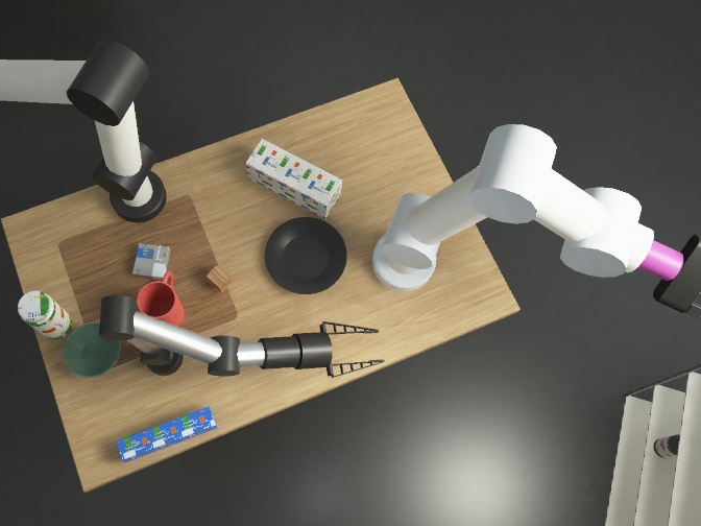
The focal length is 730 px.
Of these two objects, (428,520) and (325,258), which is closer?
(325,258)

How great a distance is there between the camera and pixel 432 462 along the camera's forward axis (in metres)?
2.358

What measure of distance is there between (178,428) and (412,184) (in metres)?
0.743

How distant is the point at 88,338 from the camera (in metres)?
1.506

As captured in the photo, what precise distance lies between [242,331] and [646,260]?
793 mm

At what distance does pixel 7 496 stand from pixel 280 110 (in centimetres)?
161.2

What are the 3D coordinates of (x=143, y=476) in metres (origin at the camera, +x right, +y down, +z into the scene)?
(-0.651, 0.671, 2.276)

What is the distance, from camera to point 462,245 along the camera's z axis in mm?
1645

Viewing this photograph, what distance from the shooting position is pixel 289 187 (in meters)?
1.587

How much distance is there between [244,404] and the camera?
1.494 m

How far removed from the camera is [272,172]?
1.589 m

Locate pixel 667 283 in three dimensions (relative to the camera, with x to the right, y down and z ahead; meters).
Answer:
(0.523, 0.034, 1.246)

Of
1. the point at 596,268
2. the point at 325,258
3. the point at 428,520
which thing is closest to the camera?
the point at 596,268

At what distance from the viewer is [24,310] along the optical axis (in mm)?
1374

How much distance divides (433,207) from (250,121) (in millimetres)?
1575

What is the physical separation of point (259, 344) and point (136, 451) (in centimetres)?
33.9

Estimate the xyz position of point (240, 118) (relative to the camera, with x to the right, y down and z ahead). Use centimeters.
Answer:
(-41.1, -54.0, 272.2)

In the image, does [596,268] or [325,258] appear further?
[325,258]

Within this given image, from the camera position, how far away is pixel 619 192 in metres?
1.213

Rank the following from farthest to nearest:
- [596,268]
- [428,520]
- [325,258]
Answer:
[428,520] > [325,258] > [596,268]

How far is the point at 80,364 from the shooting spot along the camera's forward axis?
4.871 ft

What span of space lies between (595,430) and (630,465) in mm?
148
